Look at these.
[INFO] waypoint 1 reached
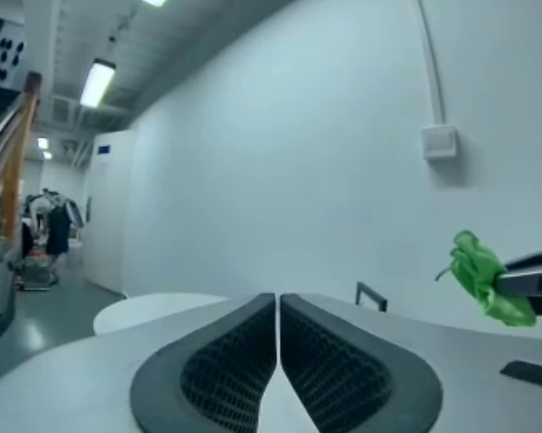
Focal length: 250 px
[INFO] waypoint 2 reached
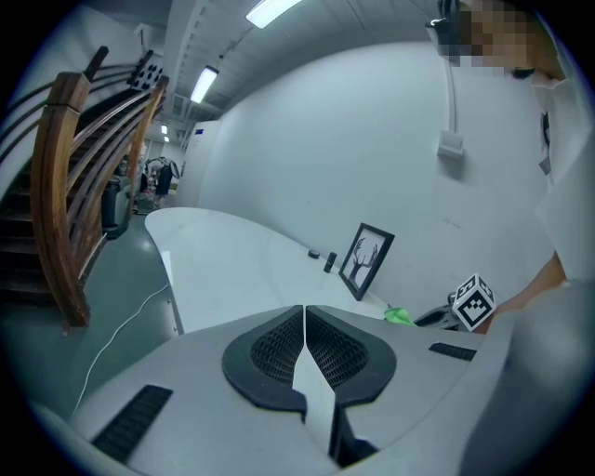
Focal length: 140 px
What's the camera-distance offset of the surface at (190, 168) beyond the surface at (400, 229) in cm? 168
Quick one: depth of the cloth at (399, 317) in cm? 28
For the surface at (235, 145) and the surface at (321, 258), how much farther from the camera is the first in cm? 70
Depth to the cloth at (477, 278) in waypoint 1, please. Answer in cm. 27
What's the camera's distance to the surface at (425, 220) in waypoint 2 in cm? 37
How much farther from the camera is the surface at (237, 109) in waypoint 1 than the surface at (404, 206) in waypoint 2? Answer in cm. 81
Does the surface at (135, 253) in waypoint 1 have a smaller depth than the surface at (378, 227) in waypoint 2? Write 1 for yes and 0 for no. 0
